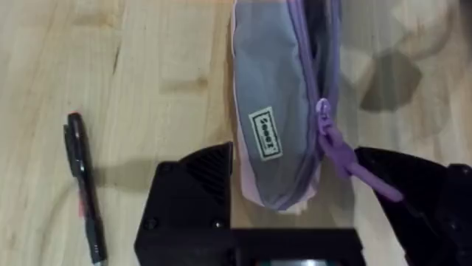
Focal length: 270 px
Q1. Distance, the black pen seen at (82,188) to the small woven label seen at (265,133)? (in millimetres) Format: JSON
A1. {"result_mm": 160}

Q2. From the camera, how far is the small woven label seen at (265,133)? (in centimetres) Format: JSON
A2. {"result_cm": 21.0}

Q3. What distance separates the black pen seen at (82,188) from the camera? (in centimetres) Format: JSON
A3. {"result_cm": 22.6}

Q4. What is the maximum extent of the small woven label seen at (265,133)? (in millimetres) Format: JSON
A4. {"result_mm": 39}

